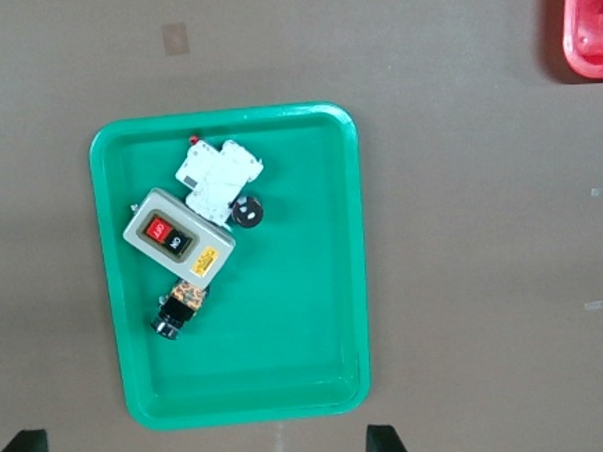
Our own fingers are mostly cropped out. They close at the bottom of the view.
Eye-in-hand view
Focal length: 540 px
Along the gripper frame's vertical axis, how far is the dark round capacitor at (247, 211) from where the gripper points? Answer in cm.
5.3 centimetres up
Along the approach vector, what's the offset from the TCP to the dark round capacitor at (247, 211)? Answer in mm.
357 millimetres
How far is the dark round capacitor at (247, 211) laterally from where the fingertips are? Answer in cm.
1.3 centimetres right
